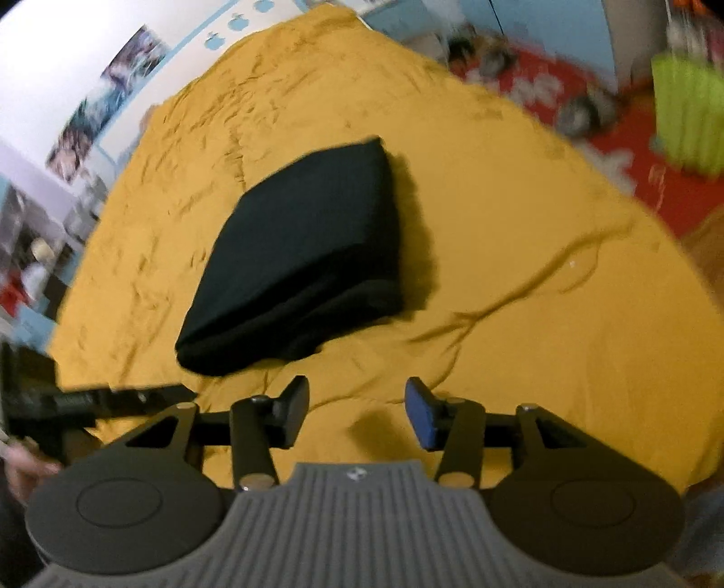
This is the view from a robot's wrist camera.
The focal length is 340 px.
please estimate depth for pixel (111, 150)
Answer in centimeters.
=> 161.2 centimeters
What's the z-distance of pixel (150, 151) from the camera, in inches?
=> 48.7 inches
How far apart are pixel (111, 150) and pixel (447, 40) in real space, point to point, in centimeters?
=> 216.7 centimeters
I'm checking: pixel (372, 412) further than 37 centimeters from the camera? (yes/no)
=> no
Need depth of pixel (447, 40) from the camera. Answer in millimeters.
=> 1396 millimeters
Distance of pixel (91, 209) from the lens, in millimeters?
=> 1644 millimeters
